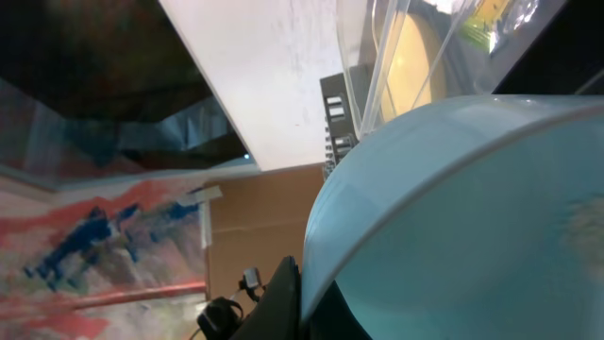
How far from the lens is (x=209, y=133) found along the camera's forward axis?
104.9cm

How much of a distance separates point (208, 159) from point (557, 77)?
3.897ft

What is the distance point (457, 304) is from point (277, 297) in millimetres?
119

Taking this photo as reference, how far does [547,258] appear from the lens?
0.134m

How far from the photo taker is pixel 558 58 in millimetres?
150

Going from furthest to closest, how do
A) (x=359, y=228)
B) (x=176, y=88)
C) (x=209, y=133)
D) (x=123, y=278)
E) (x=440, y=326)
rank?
(x=123, y=278) > (x=209, y=133) > (x=176, y=88) > (x=440, y=326) > (x=359, y=228)

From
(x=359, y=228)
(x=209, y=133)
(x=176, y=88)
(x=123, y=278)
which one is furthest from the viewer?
(x=123, y=278)

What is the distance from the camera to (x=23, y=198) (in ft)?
4.210

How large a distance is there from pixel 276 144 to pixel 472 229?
95.8 cm

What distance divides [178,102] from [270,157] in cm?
40.8

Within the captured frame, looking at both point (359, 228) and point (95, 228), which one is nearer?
point (359, 228)

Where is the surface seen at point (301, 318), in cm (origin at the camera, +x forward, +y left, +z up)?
(6.4, 0.0, -3.1)

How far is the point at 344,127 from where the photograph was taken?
0.595m

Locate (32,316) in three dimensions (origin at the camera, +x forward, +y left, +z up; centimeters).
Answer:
(113.1, 99.3, -55.0)

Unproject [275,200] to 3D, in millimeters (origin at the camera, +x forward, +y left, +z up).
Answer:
(1235, 98, -127)

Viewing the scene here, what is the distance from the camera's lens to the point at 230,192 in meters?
1.256

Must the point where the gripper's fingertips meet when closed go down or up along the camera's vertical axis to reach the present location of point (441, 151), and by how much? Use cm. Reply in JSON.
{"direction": "up", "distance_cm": 3.9}

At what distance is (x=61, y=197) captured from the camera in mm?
1279

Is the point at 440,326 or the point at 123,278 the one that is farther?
the point at 123,278

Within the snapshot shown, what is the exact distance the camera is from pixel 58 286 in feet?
3.804

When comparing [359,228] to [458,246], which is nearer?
[359,228]

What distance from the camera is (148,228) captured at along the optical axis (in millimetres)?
1221

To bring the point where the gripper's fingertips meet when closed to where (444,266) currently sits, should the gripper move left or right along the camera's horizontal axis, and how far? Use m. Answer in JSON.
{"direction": "right", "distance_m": 0.071}

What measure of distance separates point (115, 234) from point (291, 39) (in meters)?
1.069

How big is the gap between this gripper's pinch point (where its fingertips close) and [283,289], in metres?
0.023

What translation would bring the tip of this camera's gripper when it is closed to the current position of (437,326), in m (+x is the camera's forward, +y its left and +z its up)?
(0.050, -0.066, -0.040)

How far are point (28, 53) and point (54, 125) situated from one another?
30.7 cm
